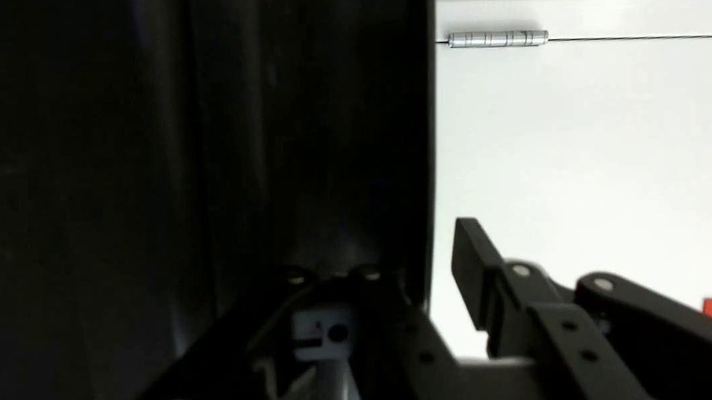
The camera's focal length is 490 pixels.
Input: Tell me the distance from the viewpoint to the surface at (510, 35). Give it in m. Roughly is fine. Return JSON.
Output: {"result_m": 0.62}
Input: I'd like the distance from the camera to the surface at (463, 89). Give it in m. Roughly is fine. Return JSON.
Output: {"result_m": 0.64}
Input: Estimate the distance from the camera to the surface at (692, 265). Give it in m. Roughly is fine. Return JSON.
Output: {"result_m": 0.68}
